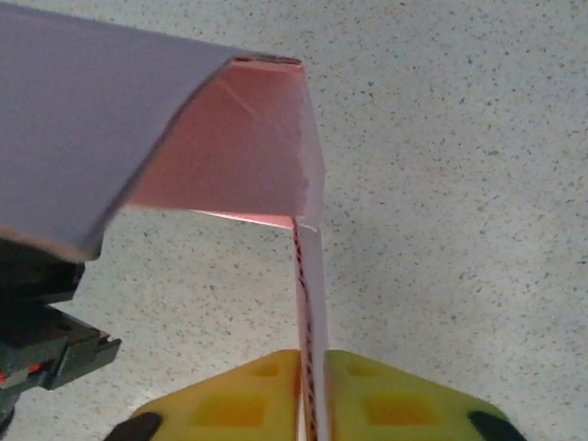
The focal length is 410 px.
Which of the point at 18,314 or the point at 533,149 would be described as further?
the point at 533,149

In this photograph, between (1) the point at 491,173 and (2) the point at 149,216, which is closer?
(1) the point at 491,173

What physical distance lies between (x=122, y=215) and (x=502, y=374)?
327mm

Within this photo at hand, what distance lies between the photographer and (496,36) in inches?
12.25

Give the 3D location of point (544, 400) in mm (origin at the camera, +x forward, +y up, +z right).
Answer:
(292, -132, 183)

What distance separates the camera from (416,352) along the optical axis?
307mm

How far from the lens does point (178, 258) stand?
1.119 ft

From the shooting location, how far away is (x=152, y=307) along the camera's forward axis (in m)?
0.342

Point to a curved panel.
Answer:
(106, 151)

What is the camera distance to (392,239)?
31.5cm

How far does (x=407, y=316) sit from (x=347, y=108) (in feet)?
0.556

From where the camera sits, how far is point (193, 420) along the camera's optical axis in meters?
0.062

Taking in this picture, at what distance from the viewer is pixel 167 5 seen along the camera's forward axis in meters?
0.356

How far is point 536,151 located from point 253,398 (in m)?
0.311

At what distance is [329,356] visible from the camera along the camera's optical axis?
3.31 inches

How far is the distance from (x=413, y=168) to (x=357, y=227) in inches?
2.51

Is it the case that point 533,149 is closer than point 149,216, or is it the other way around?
point 533,149

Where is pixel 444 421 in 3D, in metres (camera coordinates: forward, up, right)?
(0.060, -0.030, 0.022)
